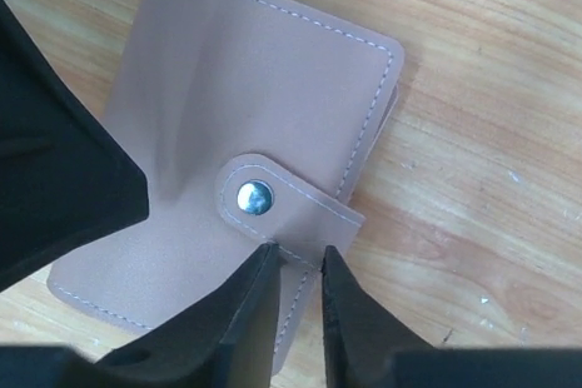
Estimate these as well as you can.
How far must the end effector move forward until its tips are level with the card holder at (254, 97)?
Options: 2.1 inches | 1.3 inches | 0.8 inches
1.3 inches
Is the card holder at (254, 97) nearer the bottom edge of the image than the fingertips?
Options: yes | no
no
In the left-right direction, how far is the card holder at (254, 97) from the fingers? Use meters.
Left: 0.012 meters.
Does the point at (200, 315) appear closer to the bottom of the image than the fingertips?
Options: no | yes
yes
